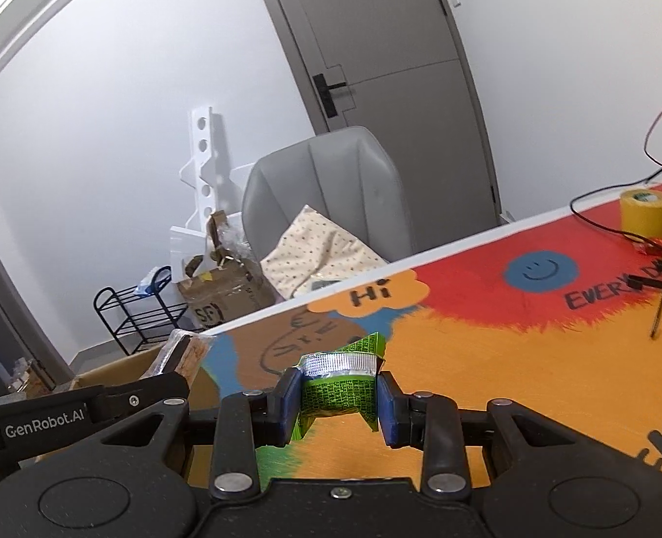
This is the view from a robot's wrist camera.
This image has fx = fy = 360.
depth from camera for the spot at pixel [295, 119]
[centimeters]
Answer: 176.9 centimeters
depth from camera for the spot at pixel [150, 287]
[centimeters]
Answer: 177.3 centimeters
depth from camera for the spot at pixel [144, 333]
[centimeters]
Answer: 229.8 centimeters
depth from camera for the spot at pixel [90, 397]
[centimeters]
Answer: 9.8 centimeters
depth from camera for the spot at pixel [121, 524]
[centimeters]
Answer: 3.9 centimeters
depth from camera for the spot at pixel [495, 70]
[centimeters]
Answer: 136.3 centimeters
